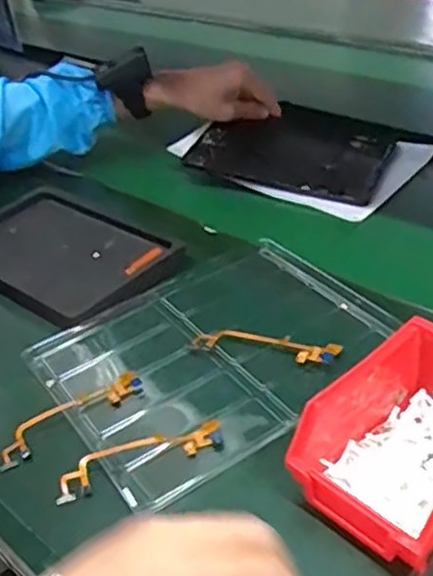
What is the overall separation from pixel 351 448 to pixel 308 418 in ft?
0.180

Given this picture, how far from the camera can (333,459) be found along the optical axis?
0.453 meters

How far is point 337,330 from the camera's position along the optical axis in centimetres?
57.7

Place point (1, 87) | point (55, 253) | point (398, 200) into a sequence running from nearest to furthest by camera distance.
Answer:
point (55, 253)
point (1, 87)
point (398, 200)

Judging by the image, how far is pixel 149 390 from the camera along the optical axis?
1.771ft

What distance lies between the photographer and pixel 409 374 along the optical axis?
0.484 m

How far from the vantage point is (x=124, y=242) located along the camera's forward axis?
74.1 cm

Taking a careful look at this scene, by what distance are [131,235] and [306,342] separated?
10.98 inches

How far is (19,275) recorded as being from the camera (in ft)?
2.352

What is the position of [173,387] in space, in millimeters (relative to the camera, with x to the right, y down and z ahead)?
(-35, 82, 540)

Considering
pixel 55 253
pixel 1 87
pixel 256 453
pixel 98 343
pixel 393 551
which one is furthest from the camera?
pixel 1 87

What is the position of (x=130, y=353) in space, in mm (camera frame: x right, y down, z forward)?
(-76, 59, 584)

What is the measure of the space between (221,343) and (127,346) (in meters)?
0.086

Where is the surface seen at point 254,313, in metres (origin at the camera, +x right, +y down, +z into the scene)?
(0.034, 0.025, 0.599)

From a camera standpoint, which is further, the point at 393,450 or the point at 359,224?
the point at 359,224

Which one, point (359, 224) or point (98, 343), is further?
point (359, 224)

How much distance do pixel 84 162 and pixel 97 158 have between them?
0.068 ft

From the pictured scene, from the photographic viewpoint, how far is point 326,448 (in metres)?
0.442

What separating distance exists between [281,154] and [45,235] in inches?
12.69

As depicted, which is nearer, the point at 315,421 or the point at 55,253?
the point at 315,421

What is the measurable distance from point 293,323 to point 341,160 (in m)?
0.386

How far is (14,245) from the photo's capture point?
774 mm

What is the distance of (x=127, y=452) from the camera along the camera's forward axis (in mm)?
484
